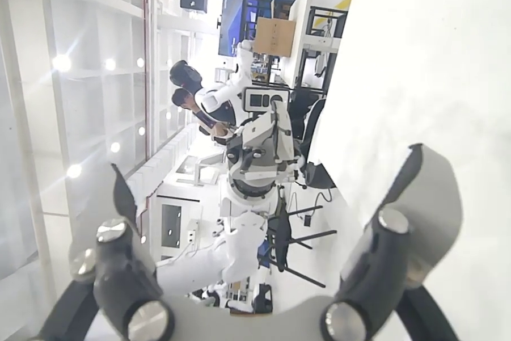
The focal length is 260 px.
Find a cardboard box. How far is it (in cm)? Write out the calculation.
Pixel: (273, 35)
Edge pixels: (271, 54), (276, 18)
Apparent size = √((276 - 271)² + (54 - 18)²) = 36 px
Real size ≈ 22.6 cm
Depth = focal length · real size / apparent size = 260 · 22.6 / 36 = 163.2 cm
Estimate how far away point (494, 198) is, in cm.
19.4
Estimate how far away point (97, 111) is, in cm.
422.6
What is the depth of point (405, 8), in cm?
35.6
